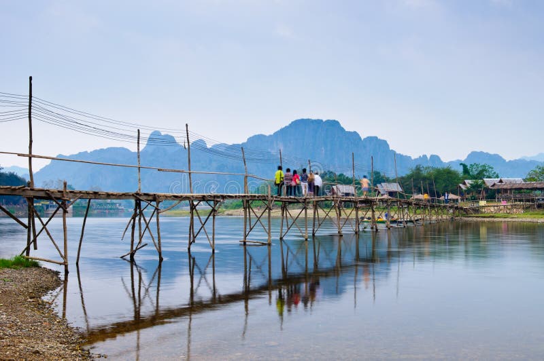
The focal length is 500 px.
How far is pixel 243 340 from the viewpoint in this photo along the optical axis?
40.4ft

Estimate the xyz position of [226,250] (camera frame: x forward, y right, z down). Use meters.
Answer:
(34.84, -3.16, 4.87)

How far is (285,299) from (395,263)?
11.3m

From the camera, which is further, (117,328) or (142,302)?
(142,302)

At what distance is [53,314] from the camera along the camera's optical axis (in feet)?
47.3

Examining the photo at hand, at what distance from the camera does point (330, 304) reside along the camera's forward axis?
16594mm

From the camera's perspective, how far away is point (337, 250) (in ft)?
112

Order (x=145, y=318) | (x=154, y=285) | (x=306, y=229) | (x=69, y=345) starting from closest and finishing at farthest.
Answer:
(x=69, y=345) → (x=145, y=318) → (x=154, y=285) → (x=306, y=229)

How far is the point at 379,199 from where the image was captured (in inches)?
1890

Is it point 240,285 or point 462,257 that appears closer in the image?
point 240,285

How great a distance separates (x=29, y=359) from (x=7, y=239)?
1585 inches

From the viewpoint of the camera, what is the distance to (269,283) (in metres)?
20.8

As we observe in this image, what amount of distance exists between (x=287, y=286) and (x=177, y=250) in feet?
56.0

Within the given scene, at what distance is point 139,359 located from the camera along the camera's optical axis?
10703 millimetres

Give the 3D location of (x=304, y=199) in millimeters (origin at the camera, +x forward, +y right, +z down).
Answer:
(37812, 2449, 1418)

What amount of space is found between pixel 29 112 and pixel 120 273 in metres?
8.87

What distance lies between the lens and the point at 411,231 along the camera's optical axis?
54.2 m

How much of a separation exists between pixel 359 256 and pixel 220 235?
2516 centimetres

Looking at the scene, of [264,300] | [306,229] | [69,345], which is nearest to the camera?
[69,345]

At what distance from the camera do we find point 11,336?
35.3ft

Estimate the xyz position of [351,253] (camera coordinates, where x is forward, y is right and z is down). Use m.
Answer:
(32.03, 5.13, 4.70)

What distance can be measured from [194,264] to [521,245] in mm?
24403

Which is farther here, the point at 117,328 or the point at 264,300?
the point at 264,300
